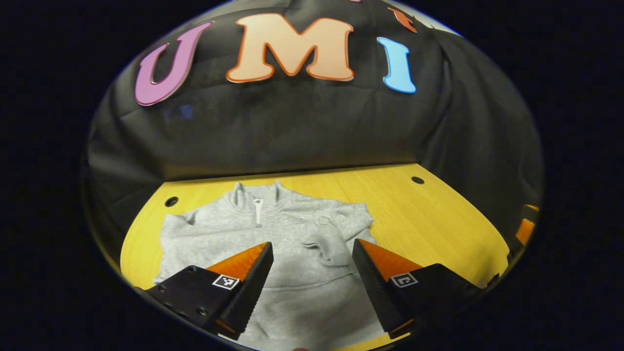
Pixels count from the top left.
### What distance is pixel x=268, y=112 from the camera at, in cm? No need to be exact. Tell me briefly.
Pixel x=268, y=112 appears at a camera distance of 38 cm.

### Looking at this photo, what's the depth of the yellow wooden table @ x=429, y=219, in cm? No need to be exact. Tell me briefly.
In this image, the depth of the yellow wooden table @ x=429, y=219 is roughly 30 cm.

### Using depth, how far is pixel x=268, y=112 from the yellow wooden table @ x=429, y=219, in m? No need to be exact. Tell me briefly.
The direct distance between pixel x=268, y=112 and the yellow wooden table @ x=429, y=219 works out to 0.53 m.

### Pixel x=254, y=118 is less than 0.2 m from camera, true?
no

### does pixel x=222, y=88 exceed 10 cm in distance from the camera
yes

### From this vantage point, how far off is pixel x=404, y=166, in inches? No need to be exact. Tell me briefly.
Pixel x=404, y=166 is at a depth of 22 in.

